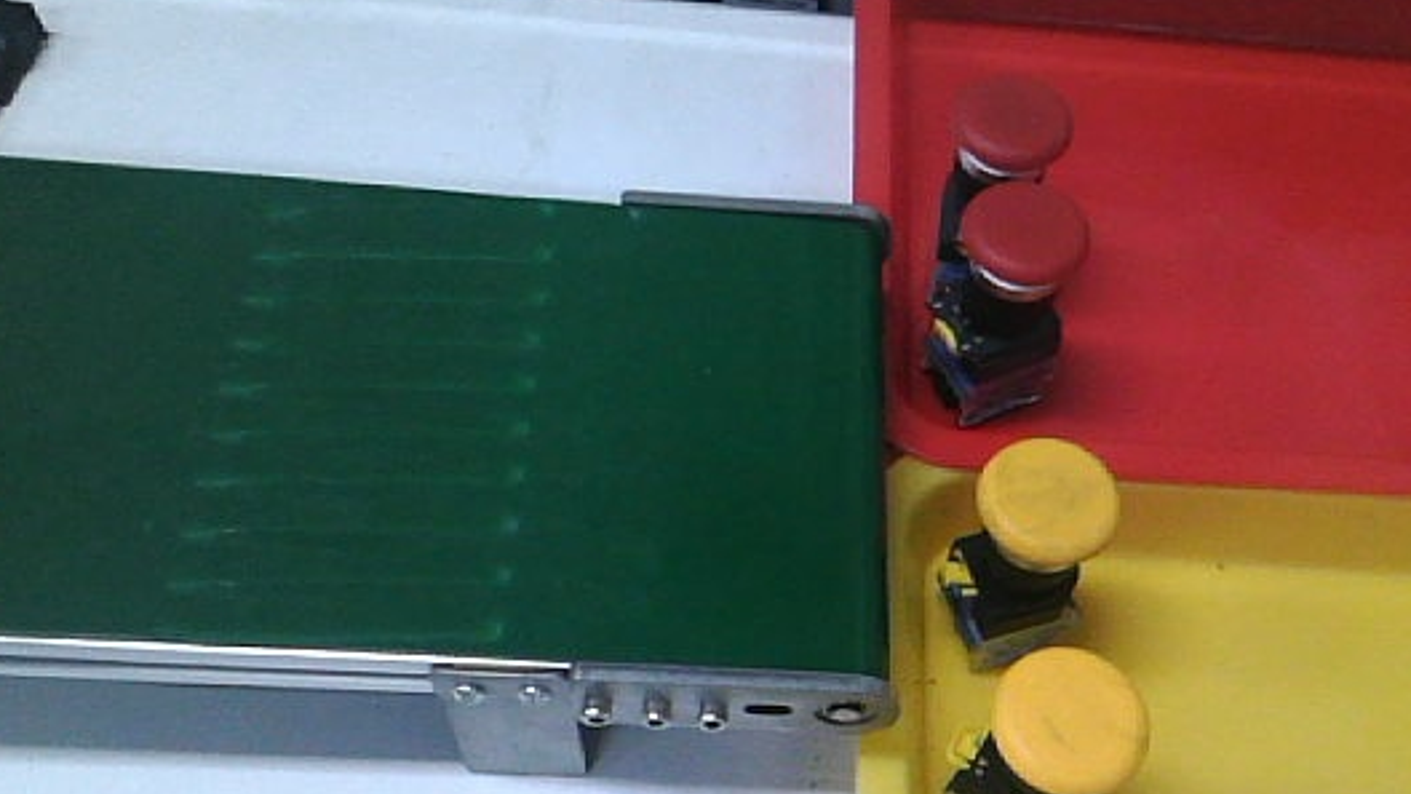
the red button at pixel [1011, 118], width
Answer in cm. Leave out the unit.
3.6
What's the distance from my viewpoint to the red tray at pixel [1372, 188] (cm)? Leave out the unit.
50.9
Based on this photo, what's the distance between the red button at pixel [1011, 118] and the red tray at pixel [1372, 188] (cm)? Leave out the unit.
18.4
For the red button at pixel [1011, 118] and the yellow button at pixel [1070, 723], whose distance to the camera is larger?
red button
